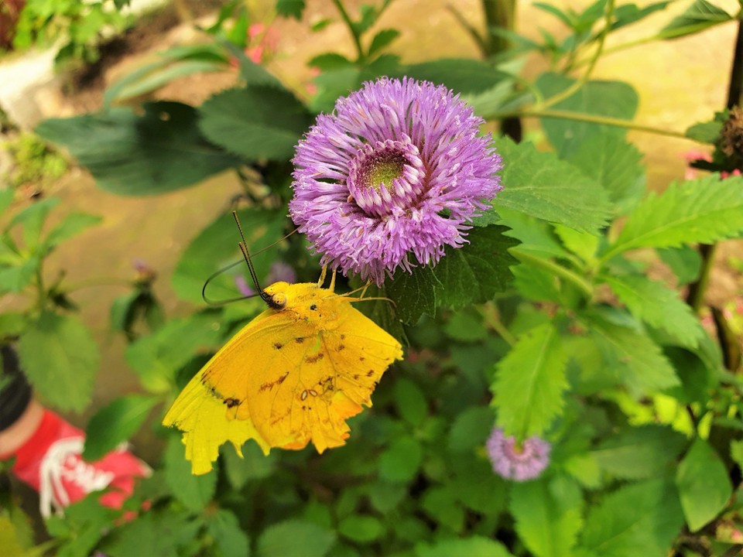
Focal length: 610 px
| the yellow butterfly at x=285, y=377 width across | 4.9 centimeters |
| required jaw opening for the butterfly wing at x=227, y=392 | 2.3 centimeters |
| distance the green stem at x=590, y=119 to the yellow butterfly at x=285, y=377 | 13.1 centimeters |
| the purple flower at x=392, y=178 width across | 4.6 centimeters |
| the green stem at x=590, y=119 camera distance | 19.7 centimeters |
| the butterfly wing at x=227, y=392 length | 3.7 centimeters |
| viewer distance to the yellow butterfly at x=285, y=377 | 13.5 centimeters |
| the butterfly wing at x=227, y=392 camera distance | 13.3 centimeters |
